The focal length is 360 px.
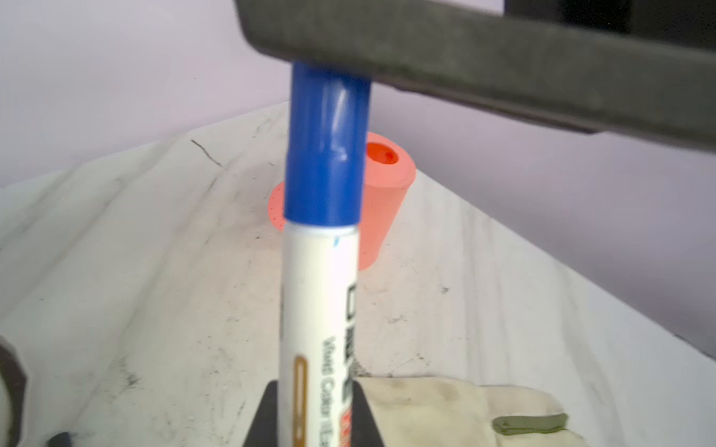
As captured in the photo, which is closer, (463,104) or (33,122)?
(463,104)

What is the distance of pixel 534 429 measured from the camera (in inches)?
13.67

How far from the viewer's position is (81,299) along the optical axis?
0.29m

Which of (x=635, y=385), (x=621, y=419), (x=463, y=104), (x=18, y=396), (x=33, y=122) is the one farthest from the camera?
(x=635, y=385)

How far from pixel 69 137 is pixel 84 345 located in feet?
0.77

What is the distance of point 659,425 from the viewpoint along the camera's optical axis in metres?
0.41

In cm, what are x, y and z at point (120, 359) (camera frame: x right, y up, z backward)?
(-19.0, -10.1, -27.0)

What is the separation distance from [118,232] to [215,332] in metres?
0.15

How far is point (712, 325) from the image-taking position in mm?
536

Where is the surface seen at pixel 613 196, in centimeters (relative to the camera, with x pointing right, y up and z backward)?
(34.5, 3.7, -53.6)

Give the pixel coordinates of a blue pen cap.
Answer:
(325, 150)

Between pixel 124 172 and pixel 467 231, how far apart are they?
46.0 centimetres

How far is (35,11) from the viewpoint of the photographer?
0.930 feet

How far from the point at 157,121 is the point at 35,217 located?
0.604ft

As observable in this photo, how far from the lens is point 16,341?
25.1cm

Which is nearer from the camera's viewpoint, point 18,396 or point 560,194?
point 18,396

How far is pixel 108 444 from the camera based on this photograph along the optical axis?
0.23 metres

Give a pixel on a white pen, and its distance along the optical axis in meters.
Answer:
(317, 326), 0.057 meters

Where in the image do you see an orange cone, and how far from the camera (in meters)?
(386,194), 0.343 meters

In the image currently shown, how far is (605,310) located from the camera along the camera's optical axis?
507 mm
